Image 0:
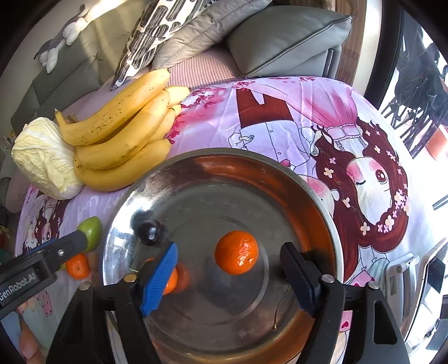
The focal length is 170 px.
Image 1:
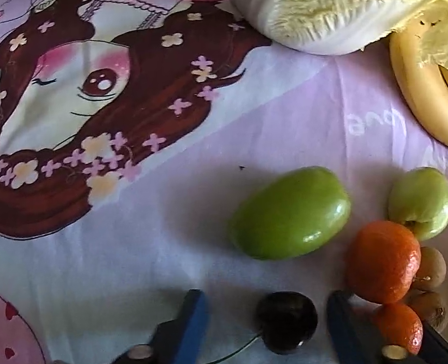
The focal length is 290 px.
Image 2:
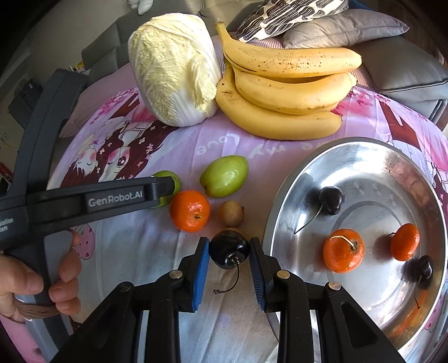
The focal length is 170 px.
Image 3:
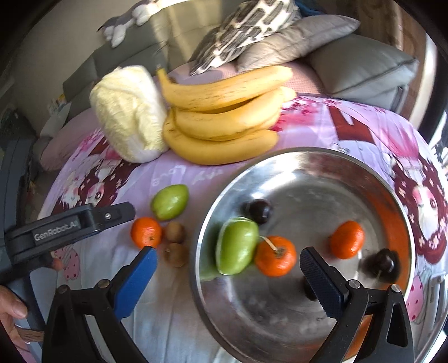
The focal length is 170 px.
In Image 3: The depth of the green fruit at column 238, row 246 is 14.2 cm.
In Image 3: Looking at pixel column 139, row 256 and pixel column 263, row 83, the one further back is pixel column 263, row 83.
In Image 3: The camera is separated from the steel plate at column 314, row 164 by 17.9 cm.
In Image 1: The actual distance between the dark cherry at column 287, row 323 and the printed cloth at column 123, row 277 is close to 7.0 cm.
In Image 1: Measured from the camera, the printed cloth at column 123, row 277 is 11.3 cm away.
